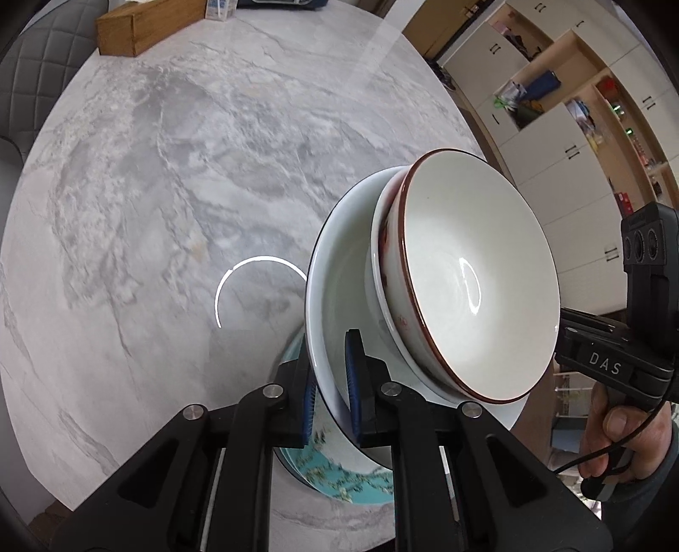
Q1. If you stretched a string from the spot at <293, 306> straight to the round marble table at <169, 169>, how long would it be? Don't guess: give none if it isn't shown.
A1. 8.4 in

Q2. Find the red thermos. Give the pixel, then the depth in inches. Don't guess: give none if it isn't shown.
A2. none

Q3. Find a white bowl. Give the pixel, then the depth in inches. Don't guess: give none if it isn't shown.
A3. <475, 280>, 5.5 in

